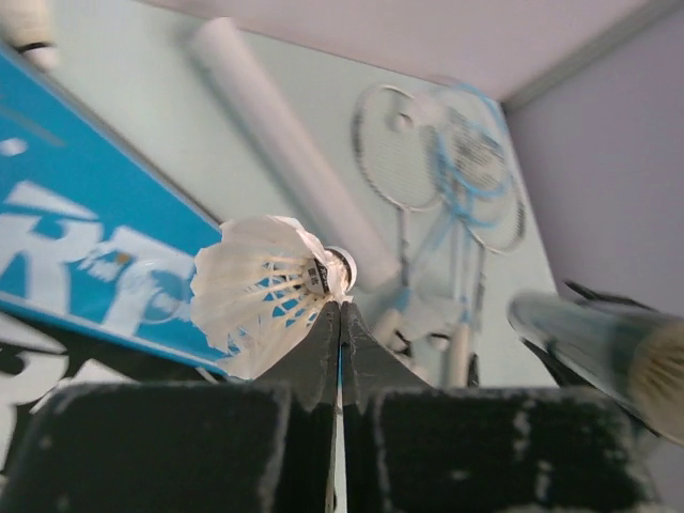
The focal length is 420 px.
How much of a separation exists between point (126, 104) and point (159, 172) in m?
0.093

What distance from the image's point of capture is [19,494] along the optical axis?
30 mm

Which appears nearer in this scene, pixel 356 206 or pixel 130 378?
pixel 130 378

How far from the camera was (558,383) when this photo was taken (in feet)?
1.360

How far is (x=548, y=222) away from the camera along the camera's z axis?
0.945 meters

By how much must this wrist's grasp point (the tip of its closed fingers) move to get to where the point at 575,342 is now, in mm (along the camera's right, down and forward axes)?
(173, 44, 159)

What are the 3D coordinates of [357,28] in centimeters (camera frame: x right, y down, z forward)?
(1.9, -36.5, 65.5)

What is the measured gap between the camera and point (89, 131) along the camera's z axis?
42.7cm

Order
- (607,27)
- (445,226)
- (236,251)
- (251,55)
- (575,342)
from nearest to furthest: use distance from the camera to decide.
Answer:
(236,251)
(575,342)
(251,55)
(445,226)
(607,27)

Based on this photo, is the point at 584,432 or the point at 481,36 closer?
the point at 584,432

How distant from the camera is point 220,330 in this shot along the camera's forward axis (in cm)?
16.8

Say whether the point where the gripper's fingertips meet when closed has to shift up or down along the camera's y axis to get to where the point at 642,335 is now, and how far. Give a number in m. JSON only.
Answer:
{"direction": "down", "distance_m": 0.024}

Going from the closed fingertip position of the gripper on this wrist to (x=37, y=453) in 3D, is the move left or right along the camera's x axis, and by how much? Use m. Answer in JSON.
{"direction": "left", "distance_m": 0.021}

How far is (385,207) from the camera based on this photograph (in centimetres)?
66.3

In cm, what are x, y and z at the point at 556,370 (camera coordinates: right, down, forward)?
(20.0, 10.5, 39.4)

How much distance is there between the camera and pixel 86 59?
1.534 ft

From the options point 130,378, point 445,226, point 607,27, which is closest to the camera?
point 130,378

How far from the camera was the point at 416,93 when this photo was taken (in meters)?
0.792

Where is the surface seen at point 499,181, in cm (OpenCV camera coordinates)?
(30.9, -15.7, 83.5)

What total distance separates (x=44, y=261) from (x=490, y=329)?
63.5 cm

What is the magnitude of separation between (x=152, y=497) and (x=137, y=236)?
1.466 feet

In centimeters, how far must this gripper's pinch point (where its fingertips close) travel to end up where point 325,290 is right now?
1.5

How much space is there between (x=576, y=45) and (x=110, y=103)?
86.1cm

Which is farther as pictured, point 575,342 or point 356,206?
point 356,206

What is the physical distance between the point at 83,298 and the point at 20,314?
0.048m

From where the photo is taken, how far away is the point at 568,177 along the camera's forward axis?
0.905 metres

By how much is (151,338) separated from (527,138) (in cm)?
91.8
